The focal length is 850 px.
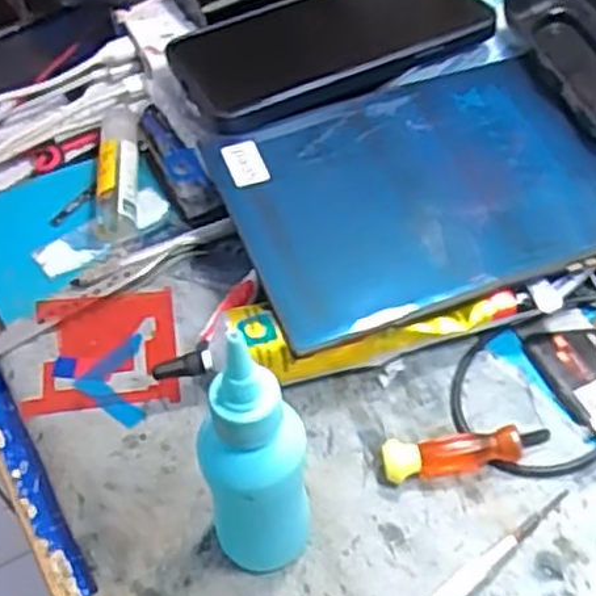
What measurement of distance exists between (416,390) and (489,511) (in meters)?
0.062

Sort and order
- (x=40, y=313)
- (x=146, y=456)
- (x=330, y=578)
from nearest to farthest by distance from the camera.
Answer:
(x=330, y=578)
(x=146, y=456)
(x=40, y=313)

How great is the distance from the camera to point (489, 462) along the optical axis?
0.338m

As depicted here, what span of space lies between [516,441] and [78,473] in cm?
17.8

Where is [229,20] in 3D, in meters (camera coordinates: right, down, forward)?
(-0.037, -0.152, 0.470)

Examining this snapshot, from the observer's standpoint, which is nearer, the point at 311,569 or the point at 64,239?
the point at 311,569

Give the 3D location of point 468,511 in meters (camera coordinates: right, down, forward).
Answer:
(0.067, 0.084, 0.330)

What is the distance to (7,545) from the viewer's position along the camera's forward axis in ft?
4.021

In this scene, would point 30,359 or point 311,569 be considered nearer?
point 311,569

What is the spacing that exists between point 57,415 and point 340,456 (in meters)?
0.123

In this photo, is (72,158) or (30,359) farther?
(72,158)

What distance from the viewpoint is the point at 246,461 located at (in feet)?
0.862

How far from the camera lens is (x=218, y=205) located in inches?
16.94

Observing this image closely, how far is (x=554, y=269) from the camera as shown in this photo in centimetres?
36.8

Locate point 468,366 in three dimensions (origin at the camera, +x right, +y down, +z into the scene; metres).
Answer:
(0.075, 0.030, 0.371)

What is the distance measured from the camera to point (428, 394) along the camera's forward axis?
0.365 metres

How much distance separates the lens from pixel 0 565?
47.56 inches

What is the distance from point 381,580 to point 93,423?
139 millimetres

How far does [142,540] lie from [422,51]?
0.267 meters

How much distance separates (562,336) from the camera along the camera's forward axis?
371 millimetres

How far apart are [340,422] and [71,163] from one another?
0.225 meters

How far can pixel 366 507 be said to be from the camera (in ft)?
1.088

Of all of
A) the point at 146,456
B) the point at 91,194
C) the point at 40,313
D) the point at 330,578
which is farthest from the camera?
the point at 91,194
